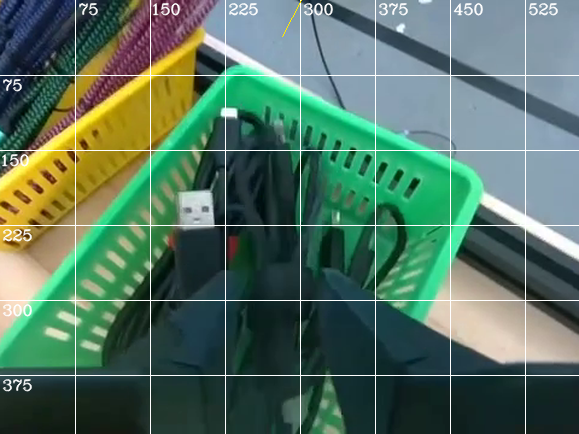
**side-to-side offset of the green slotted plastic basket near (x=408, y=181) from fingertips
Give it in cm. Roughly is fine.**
right by 6 cm

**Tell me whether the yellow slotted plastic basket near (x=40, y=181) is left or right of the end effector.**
left

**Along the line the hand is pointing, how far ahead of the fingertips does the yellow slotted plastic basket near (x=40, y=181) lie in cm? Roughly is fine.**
7 cm

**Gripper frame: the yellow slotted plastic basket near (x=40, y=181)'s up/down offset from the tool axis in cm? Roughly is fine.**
up by 1 cm

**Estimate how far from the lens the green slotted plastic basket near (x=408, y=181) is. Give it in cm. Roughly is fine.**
17 cm

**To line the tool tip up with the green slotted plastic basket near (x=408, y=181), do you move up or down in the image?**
up

